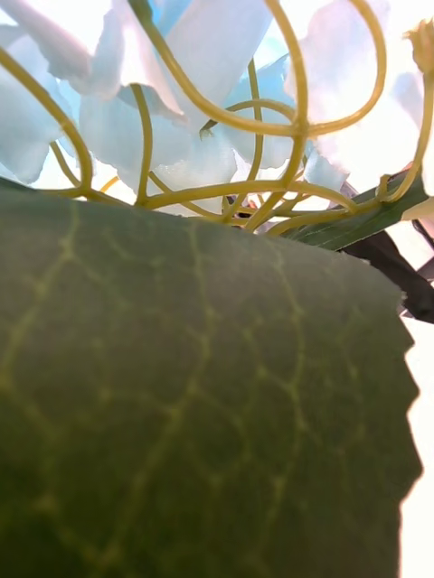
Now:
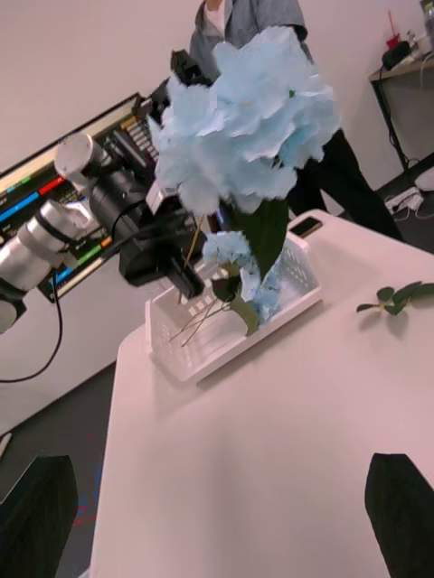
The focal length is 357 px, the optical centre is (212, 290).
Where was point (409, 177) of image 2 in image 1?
out of view
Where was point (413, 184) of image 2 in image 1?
out of view
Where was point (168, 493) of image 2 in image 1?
out of view
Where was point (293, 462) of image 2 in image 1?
out of view
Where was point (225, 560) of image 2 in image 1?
out of view
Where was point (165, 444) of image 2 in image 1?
out of view
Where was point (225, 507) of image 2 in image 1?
out of view
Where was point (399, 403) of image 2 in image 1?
out of view
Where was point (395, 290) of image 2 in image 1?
out of view
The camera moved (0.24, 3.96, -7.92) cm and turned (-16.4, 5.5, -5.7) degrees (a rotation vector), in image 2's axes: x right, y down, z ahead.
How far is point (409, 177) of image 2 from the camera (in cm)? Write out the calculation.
In image 1: out of view, so can't triangulate
Depth by eye ≈ 241.2 cm
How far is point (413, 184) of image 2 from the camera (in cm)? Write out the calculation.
In image 1: out of view, so can't triangulate
Depth by eye ≈ 231.8 cm
